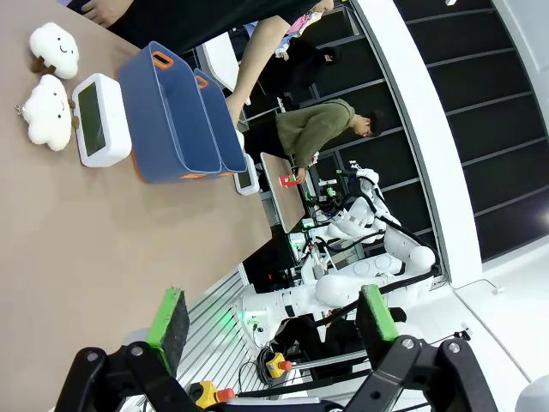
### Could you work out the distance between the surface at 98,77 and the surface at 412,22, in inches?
188.6 inches.

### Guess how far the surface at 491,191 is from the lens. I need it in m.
3.859 meters.

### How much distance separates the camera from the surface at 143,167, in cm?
52.1 centimeters.

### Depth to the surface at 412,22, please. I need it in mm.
3693 millimeters.

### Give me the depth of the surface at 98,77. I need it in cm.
37.6 centimeters.

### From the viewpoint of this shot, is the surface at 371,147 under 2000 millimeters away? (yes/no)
No.

